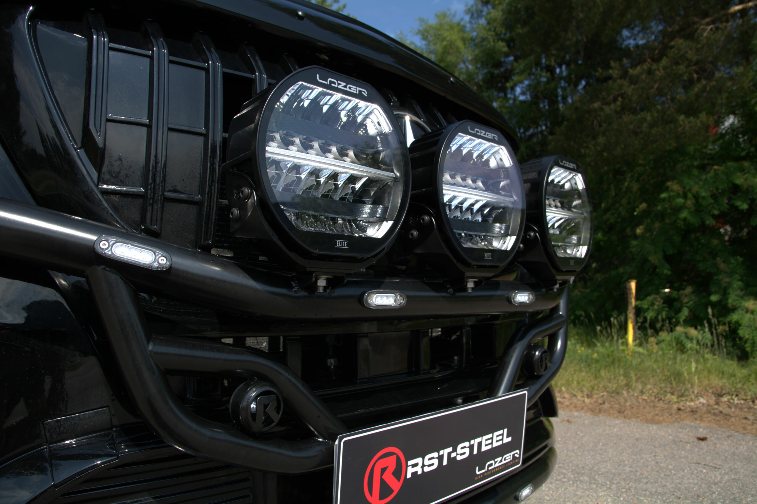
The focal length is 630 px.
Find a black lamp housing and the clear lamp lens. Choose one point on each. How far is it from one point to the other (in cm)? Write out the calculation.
Black lamp housing: at (265, 198), depth ≈ 64.6 cm
Clear lamp lens: at (334, 162), depth ≈ 71.3 cm
Offset in the image plane ≈ 8.1 cm
Depth offset = 71.3 - 64.6 = 6.7 cm
Distance = √(offset in the image plane² + depth offset²) = √(8.1² + 6.7²) = 10.5 cm
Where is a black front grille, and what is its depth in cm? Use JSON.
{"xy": [178, 110], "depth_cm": 74.7}
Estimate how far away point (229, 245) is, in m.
0.790
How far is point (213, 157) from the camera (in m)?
0.758
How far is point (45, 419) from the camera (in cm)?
62.4
